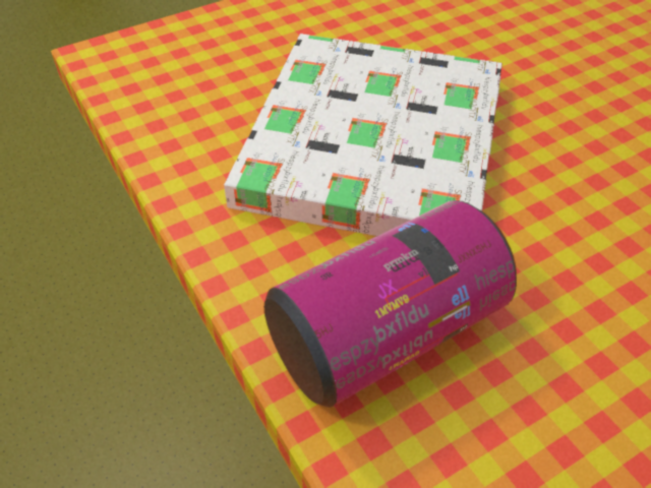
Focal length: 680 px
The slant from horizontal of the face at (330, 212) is 90°.
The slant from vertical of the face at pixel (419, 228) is 68°.
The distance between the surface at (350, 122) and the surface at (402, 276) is 176 mm.
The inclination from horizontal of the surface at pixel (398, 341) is 65°.
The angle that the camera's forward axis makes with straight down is 41°.
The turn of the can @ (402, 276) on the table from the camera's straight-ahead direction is 57°.
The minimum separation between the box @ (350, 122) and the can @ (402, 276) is 8 mm.
